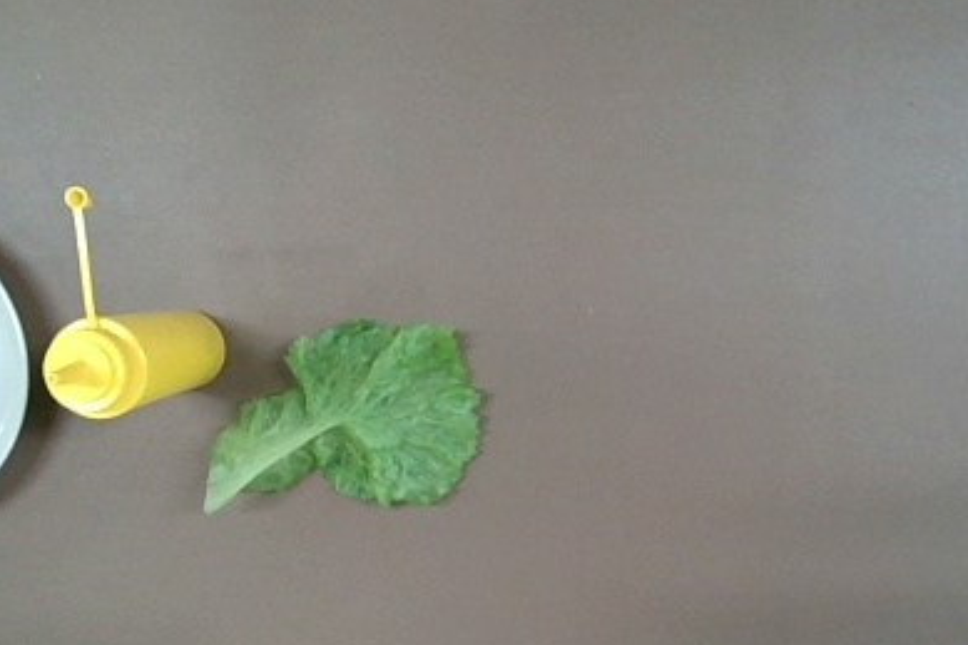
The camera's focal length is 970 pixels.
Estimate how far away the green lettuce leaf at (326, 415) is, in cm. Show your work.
Real size ≈ 14.2 cm
Edge pixels: (237, 418), (475, 410)
Size in pixels = √((475 - 237)² + (418 - 410)²) = 238 px
Distance from the camera = focal length · real size / size in pixels = 970 · 14.2 / 238 = 57.9 cm
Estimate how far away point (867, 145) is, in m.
0.562
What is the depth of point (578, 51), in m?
0.557
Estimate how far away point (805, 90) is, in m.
0.558
